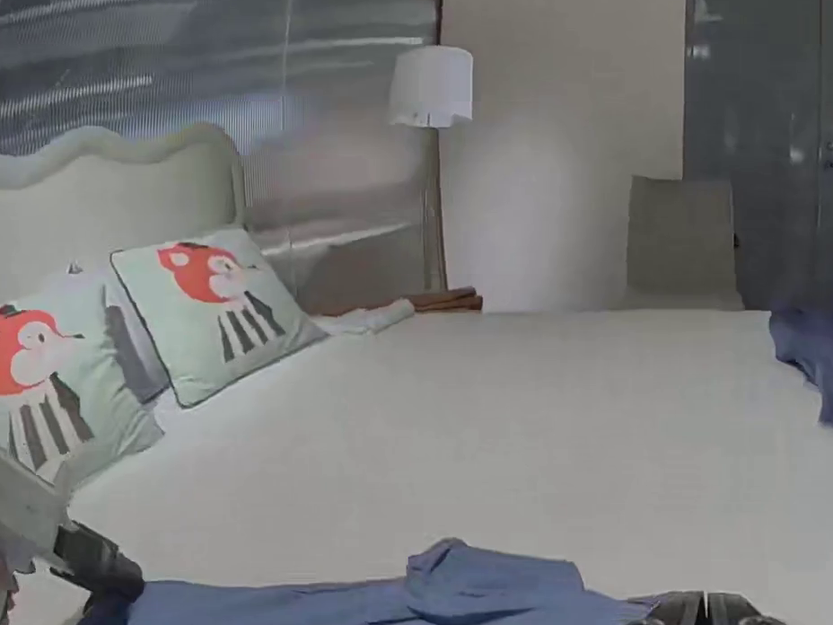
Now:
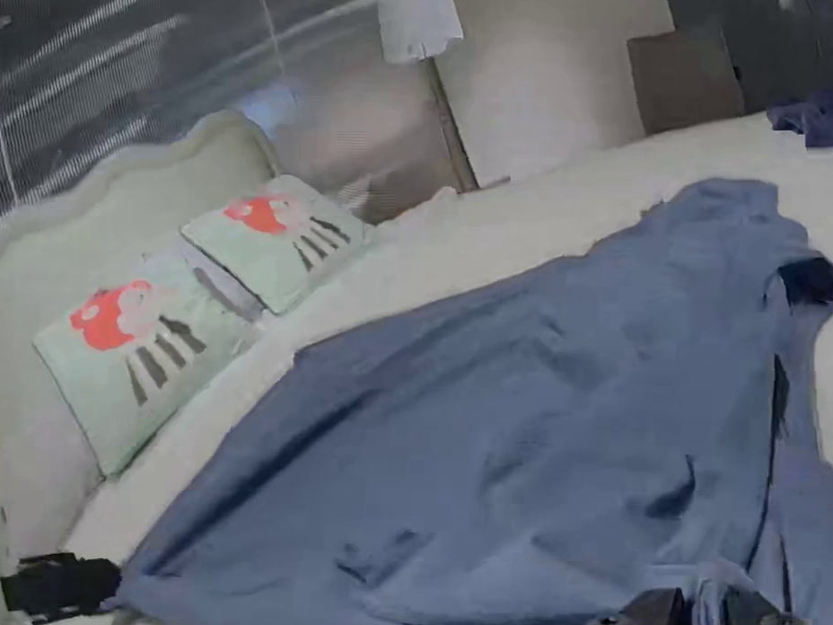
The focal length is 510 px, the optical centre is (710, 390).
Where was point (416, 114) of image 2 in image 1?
[404, 179]
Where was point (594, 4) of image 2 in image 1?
[609, 123]
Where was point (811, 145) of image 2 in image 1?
[826, 418]
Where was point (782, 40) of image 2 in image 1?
[784, 207]
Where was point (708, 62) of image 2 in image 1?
[709, 225]
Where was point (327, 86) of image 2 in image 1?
[321, 127]
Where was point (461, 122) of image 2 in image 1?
[447, 207]
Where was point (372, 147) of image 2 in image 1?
[348, 208]
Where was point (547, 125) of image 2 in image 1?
[529, 234]
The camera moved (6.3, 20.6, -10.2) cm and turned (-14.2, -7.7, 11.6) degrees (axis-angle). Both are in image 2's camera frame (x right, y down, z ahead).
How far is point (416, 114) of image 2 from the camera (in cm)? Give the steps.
In image 1: (404, 179)
Lens distortion: too large to triangulate
Depth by eye ≈ 211.0 cm
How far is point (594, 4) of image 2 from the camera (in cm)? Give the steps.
In image 1: (609, 123)
Lens distortion: too large to triangulate
Depth by eye ≈ 213.1 cm
